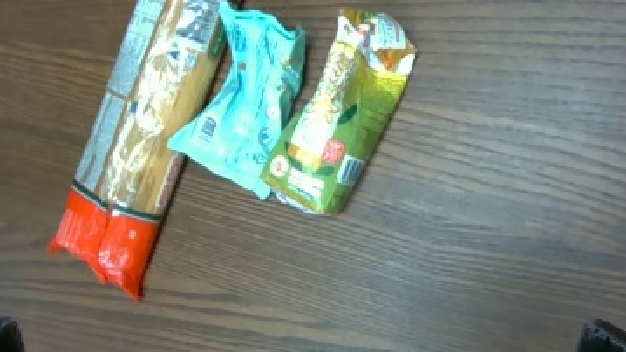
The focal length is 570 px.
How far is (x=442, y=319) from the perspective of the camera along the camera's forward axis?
38.4 cm

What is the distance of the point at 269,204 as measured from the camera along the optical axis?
16.80 inches

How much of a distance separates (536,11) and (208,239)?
28.8 cm

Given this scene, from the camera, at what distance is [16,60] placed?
51.1 cm

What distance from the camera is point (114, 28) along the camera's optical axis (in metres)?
0.48

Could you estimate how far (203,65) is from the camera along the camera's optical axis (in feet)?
1.39

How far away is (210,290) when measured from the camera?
437mm

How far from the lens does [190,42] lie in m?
0.42

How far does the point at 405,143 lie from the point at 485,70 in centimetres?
7.3

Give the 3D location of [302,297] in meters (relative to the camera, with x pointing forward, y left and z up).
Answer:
(0.414, 0.008, -0.087)

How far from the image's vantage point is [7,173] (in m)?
0.51

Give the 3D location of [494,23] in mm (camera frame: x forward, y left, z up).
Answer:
(384, -124, 104)

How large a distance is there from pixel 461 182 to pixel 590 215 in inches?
3.18

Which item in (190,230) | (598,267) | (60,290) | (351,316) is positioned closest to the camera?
(598,267)

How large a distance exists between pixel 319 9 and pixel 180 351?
0.930 ft

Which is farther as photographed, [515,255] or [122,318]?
[122,318]

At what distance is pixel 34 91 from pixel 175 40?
0.569 ft

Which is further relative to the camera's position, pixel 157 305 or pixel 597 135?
pixel 157 305

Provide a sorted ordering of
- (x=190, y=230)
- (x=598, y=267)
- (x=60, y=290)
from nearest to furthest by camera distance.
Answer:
(x=598, y=267), (x=190, y=230), (x=60, y=290)

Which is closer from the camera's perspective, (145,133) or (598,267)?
(598,267)

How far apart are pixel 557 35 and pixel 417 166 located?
12.6 cm

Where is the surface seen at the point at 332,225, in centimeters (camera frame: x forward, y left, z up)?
(41.1, -1.4, -3.5)

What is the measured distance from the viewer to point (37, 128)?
1.634 ft
